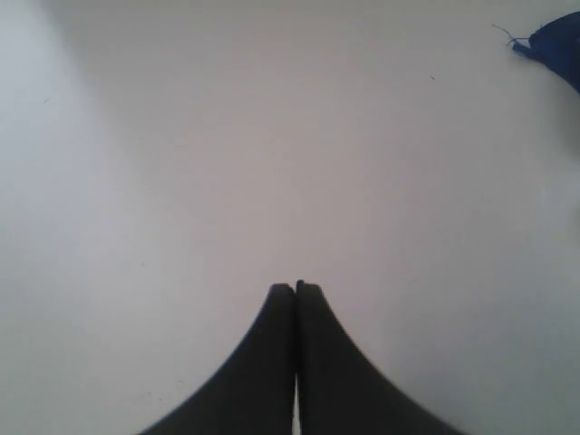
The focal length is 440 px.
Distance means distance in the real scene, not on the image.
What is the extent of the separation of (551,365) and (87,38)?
0.567 metres

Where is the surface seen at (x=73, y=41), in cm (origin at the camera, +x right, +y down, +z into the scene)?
(-26.1, -19.0, 54.8)

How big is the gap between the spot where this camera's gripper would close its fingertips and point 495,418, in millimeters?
135

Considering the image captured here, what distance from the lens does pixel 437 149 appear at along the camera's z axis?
32.7 cm

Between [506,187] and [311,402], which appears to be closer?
[311,402]

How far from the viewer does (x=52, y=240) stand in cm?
31.0

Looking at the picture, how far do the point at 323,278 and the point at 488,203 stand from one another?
0.387ft

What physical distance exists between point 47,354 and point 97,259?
0.065m

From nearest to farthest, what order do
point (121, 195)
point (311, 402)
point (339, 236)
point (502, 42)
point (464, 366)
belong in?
point (311, 402), point (464, 366), point (339, 236), point (121, 195), point (502, 42)

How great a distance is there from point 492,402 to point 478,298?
54mm

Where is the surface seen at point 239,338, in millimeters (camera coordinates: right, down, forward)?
(-26, 76, 241)

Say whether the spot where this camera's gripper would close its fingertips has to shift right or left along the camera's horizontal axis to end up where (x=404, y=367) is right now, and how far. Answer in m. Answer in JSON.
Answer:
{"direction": "right", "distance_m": 0.055}

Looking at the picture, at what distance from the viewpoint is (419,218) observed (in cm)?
28.3

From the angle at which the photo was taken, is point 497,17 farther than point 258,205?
Yes

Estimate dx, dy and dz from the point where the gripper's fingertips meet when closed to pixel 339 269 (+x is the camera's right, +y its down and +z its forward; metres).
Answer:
(0.028, 0.011, 0.143)

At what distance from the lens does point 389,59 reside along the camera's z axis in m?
0.425

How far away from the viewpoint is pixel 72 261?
0.294 m

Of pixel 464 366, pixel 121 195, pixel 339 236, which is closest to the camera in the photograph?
pixel 464 366

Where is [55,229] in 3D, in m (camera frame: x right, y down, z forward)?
(-0.164, 0.023, 0.317)

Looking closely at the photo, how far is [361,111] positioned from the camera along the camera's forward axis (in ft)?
1.220

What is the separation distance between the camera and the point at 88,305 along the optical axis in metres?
0.267

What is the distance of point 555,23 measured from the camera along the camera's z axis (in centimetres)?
39.9

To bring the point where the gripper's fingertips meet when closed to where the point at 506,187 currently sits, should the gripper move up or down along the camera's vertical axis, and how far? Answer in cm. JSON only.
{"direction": "up", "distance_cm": 3.8}

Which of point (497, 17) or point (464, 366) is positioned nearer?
point (464, 366)

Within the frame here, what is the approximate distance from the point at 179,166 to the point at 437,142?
19.7cm

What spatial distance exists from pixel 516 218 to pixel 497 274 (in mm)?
45

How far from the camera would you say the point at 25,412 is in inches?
8.85
